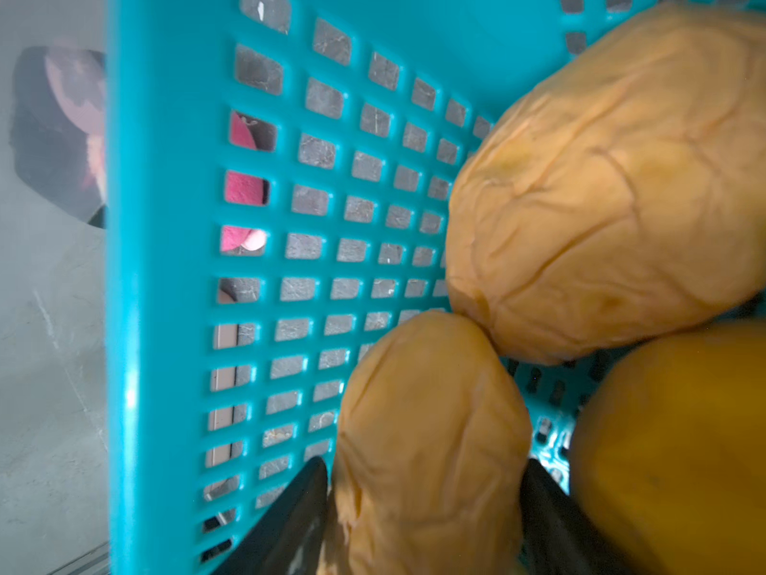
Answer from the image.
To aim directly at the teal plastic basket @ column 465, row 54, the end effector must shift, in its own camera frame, up.
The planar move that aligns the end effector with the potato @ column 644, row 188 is 0.039 m right and 0.077 m up.
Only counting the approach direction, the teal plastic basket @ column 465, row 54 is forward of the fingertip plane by 0.040 m.
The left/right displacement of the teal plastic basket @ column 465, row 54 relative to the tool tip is 0.009 m right.
